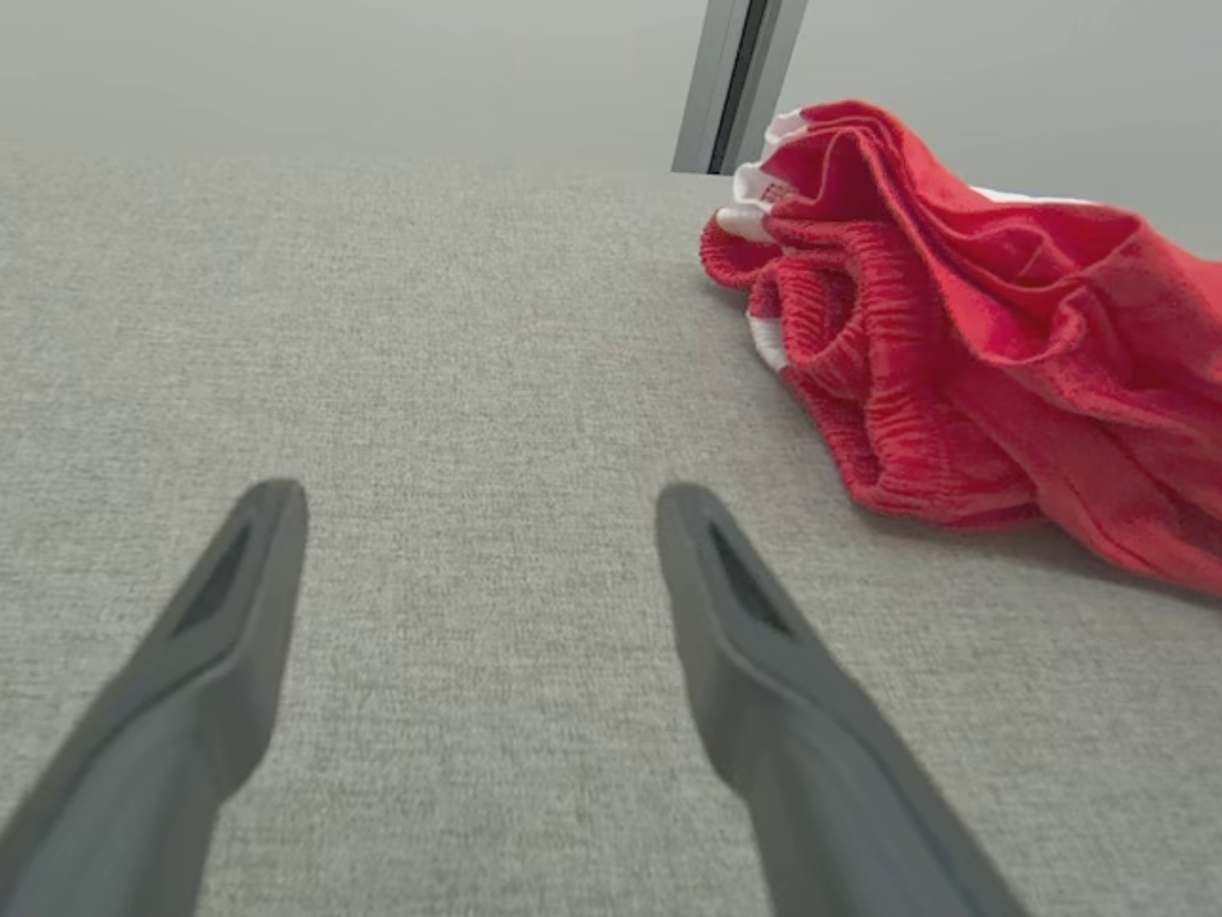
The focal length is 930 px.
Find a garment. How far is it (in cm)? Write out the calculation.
Position in the image: (1103, 377)
Edge pixels: (1074, 539), (1182, 251)
Apparent span = √((1182 − 1074)² + (539 − 251)²) = 308 px
Physical span ≈ 6.4 cm
Distance from the camera = focal length × physical span / apparent span = 930 × 6.4 / 308 = 19.3 cm
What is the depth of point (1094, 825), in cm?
16.4
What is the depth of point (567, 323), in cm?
27.6
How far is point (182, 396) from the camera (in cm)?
23.2
